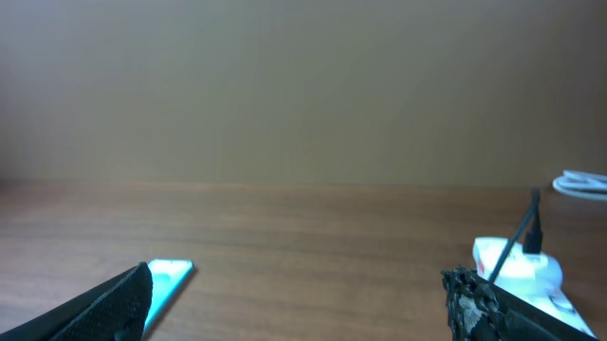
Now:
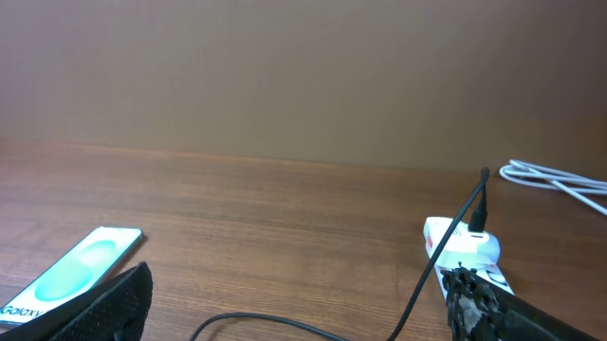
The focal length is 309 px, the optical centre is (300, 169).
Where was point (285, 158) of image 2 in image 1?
[323, 184]
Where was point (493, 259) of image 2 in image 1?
[555, 283]
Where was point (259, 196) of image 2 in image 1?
[300, 224]
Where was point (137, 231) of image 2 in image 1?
[189, 263]
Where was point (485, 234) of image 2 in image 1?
[542, 256]
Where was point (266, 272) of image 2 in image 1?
[313, 301]
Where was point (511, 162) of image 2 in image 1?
[565, 173]
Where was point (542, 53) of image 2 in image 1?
[589, 58]
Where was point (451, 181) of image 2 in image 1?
[499, 198]
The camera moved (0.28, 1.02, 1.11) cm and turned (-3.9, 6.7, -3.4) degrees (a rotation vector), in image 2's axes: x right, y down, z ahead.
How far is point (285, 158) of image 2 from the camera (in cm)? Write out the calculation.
Same point in image 1: (323, 184)
Lens distortion: small
Corrected for the turn = (323, 184) rotated by (3.9, -6.7, 3.4) degrees = (287, 163)
Parallax in y = 163 - 158 = 5 px, too small to triangulate
Depth by eye ≈ 64.8 cm
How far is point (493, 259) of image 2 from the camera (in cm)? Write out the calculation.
Same point in image 1: (555, 283)
Lens distortion: small
Corrected for the turn = (555, 283) rotated by (3.9, -6.7, 3.4) degrees = (489, 264)
Parallax in y = 264 - 259 = 5 px, too small to triangulate
Depth by eye ≈ 32.2 cm
